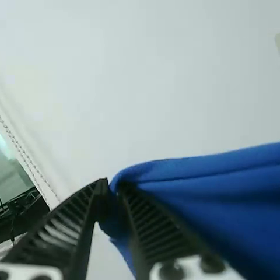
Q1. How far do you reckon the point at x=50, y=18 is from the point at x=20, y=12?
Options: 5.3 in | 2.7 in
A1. 2.7 in

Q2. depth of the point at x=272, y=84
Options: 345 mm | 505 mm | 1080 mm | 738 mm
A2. 505 mm

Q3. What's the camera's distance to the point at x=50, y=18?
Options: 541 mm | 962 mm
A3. 541 mm

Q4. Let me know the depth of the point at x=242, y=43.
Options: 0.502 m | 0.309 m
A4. 0.502 m

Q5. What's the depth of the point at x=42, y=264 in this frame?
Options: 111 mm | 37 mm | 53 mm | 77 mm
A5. 77 mm

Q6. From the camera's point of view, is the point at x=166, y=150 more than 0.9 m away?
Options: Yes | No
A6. No

